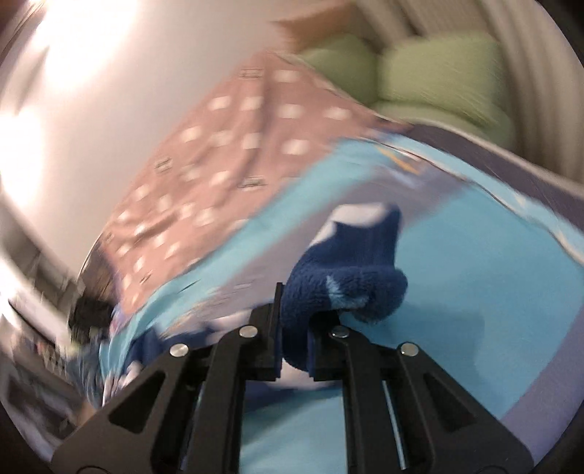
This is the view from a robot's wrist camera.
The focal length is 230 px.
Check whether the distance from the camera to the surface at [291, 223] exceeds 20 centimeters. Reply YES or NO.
YES

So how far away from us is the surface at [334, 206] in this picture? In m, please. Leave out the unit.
0.376

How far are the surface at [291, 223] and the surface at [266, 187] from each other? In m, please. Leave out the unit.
0.287

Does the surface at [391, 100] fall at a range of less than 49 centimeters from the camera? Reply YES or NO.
NO

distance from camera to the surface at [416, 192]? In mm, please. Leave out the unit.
290

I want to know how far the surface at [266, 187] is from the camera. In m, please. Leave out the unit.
0.685

